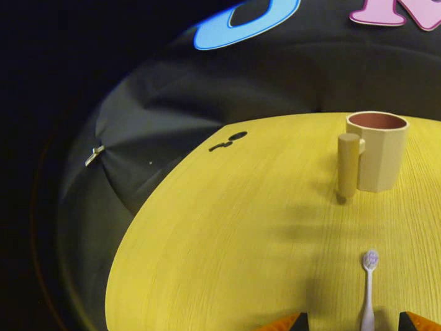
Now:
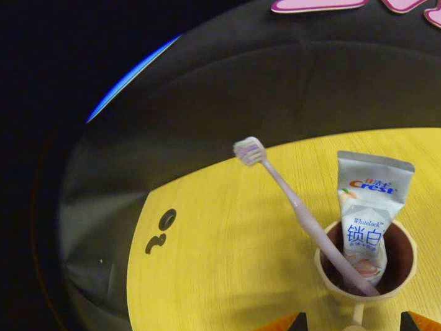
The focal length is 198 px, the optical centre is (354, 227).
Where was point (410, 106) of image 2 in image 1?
out of view
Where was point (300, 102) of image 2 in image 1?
[363, 82]
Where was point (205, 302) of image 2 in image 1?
[241, 173]
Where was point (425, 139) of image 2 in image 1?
out of view
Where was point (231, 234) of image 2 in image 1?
[287, 144]
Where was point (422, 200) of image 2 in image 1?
[436, 153]
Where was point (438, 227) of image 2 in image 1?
out of view
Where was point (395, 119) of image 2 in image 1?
[431, 110]
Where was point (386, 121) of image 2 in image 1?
[424, 110]
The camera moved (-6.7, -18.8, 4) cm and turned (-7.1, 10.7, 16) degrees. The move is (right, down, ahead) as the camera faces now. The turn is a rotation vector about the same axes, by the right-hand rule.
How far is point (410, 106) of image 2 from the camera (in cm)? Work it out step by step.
Same point in image 1: out of view, so can't triangulate
Depth by eye ~ 32.0 cm
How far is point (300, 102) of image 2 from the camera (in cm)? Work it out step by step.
Same point in image 1: (363, 82)
Lens distortion: too large to triangulate
Depth by eye ~ 25.5 cm
